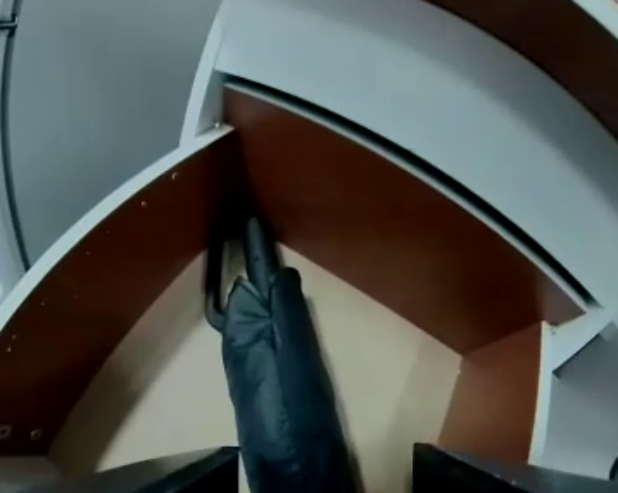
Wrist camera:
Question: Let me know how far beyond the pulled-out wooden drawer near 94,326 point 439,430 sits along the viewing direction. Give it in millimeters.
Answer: roughly 26 millimetres

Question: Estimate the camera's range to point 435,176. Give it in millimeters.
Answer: roughly 148 millimetres

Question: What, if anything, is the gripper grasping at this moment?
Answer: The gripper does not appear to be grasping anything.

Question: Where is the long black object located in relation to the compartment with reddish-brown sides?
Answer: Inside the compartment.

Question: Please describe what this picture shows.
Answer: The picture shows a long black object resembling a folded umbrella, with a looped handle, lying in an open drawer-like compartment with reddish-brown sides and a beige base, while dark gripper fingers are visible at the lower edge.

